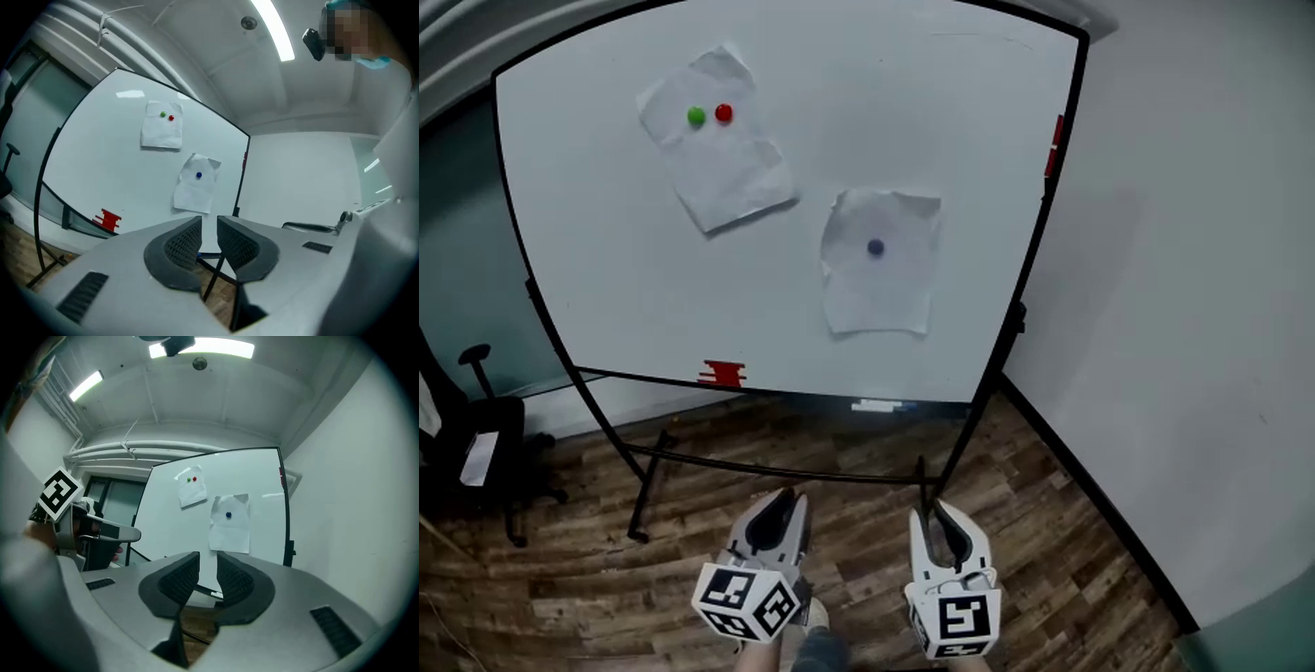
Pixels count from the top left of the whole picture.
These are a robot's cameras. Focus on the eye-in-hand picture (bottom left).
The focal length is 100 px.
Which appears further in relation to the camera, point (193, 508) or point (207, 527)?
point (193, 508)

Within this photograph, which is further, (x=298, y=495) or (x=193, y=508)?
(x=298, y=495)

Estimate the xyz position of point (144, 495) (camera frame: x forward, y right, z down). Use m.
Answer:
(0.881, -0.640, -0.061)

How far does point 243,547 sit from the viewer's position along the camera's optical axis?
44.3 cm

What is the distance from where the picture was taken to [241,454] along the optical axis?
2.084 feet

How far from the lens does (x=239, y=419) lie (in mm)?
1710

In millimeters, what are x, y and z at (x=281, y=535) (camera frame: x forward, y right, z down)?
(400, 342, 162)

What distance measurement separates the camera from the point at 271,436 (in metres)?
1.897

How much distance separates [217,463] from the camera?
2.239ft

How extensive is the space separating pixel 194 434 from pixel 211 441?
40.4 cm

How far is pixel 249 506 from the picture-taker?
0.506m

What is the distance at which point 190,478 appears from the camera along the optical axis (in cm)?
72.7

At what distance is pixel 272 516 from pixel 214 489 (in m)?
0.365

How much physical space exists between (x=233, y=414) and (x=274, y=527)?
2.300m

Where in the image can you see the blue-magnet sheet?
(230,523)

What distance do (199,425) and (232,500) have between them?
222.7 centimetres

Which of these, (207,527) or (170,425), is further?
(170,425)

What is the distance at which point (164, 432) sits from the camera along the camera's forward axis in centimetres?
184.0
